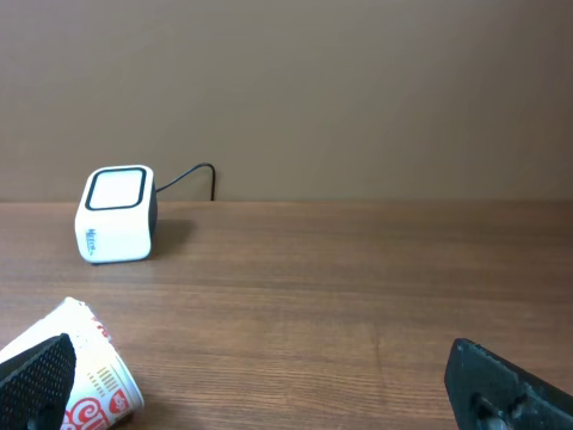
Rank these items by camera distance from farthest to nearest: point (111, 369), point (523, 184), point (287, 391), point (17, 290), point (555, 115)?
point (523, 184)
point (555, 115)
point (17, 290)
point (287, 391)
point (111, 369)

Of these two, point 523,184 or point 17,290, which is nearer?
point 17,290

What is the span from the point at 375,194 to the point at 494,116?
0.201 m

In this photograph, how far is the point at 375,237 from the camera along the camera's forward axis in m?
0.530

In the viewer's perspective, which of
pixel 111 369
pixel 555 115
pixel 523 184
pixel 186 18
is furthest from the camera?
pixel 523 184

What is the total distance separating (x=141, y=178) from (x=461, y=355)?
48.6 centimetres

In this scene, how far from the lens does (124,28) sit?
532mm

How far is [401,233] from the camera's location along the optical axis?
1.761 ft

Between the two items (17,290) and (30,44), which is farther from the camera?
(30,44)

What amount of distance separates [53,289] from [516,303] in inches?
19.53

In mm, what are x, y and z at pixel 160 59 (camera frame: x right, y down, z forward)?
(-183, -227, 550)

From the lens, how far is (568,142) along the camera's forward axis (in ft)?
1.946

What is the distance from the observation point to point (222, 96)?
1.879 feet

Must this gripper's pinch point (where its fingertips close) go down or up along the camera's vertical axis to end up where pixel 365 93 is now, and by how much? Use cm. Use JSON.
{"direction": "up", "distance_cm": 21.0}

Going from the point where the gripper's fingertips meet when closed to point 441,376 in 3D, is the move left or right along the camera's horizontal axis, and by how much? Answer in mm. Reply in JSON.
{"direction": "right", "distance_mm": 131}

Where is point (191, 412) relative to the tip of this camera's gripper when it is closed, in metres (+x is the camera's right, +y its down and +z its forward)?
(-0.065, 0.114, 0.191)

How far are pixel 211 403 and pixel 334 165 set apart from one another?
16.33 inches

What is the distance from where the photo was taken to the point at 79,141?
0.609m

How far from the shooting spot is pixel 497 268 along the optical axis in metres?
0.460

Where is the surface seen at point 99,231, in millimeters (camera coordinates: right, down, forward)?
(-225, 19, 450)

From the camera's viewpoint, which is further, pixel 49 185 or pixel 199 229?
pixel 49 185

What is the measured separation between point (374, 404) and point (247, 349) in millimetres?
115

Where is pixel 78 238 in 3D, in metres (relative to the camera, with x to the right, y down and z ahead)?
(-0.253, 0.028, 0.453)

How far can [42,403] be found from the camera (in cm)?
7.9

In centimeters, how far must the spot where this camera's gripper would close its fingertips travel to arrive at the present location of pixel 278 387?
23.7

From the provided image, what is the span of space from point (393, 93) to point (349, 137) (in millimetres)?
87

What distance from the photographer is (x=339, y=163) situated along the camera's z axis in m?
0.615
